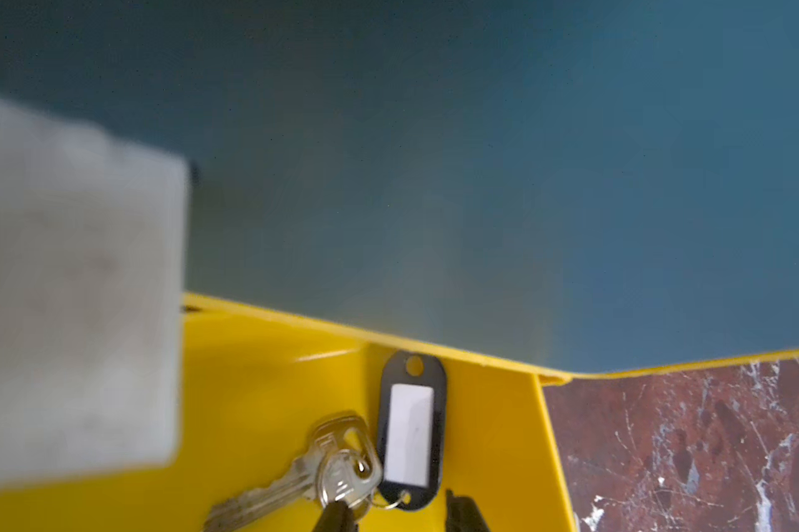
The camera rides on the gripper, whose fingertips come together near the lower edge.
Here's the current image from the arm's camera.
Need the left-right offset of the silver key blade @ x=251, y=505 wrt the fingertips. Report lengths in m. Positive means left.
0.044

What forward distance along the gripper's axis separates the fingertips from the silver key blade @ x=251, y=505? Report lengths in m.
0.020

